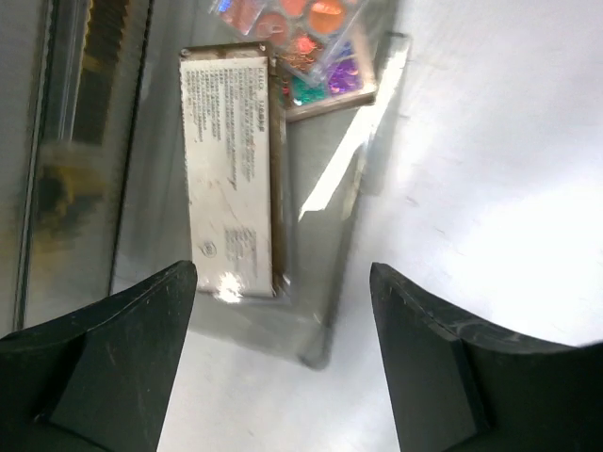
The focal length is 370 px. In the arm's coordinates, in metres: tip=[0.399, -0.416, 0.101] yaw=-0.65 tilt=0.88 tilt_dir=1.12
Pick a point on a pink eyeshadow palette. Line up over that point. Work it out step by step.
Pink eyeshadow palette: at (306, 30)
Where the gripper would land: (315, 254)
Gap right in the picture ≈ 0.000 m
Gap up in the picture ≈ 0.118 m
Picture right, in the arm's axes = (cos(yaw), sin(yaw)) = (cos(-0.65), sin(-0.65)) = (0.796, -0.605)
Picture up, in the arm's axes = (-sin(yaw), cos(yaw)) = (0.605, 0.796)
Move = gap right · picture right + gap up · picture up = 0.000 · (0.796, -0.605) + 0.118 · (0.605, 0.796) = (0.071, 0.094) m
Target = tip + move = (0.399, -0.416) + (0.071, 0.094) = (0.470, -0.322) m
Length of the move = √(0.071² + 0.094²) = 0.118 m
Lined up to begin with (within 0.02 m)? 0.118 ≥ 0.02, so no
